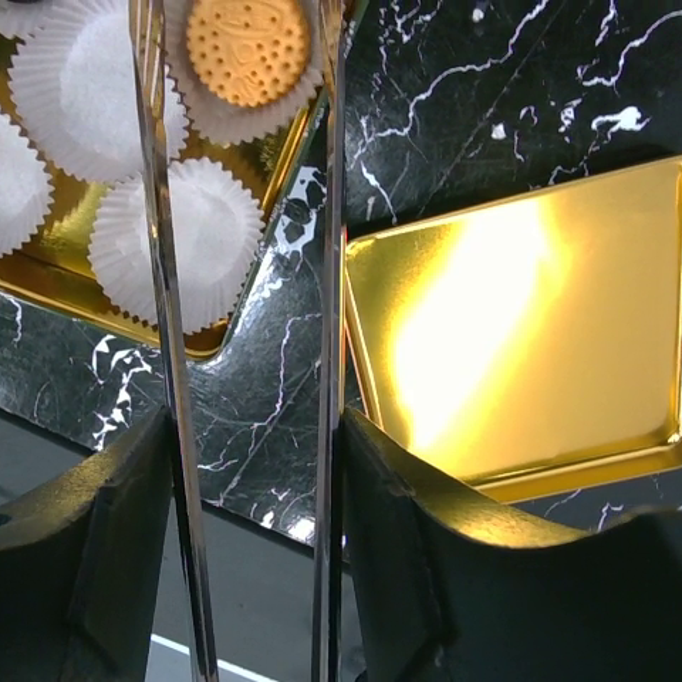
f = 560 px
Centering the tool tip on the orange cookie calls for a sideways translation of 0.2 cm to the left.
The along-axis distance from the fingertips to the gold tin at column 530, row 347 works out to 10.7 cm.
Depth-wise, along the approach, the orange cookie lies in front of the fingers by 15.3 cm.
I need to move sideways to line up with the gold tin at column 530, row 347, and the move is 14.5 cm to the right.
